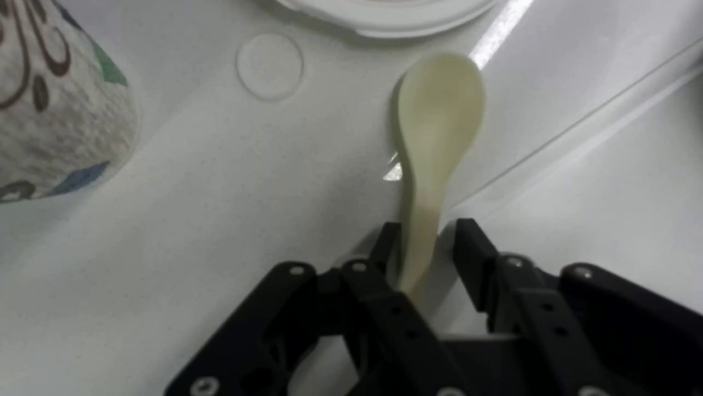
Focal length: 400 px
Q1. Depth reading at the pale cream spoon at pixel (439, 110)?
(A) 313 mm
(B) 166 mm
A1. (B)

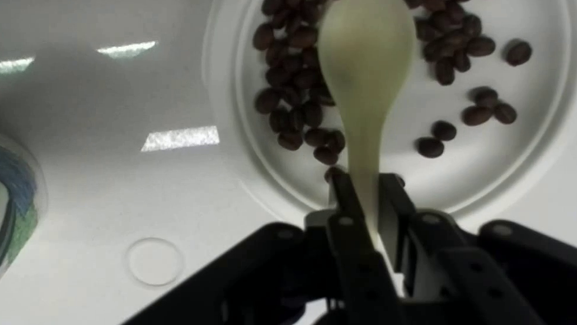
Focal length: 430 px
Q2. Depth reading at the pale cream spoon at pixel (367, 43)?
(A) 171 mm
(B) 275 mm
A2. (A)

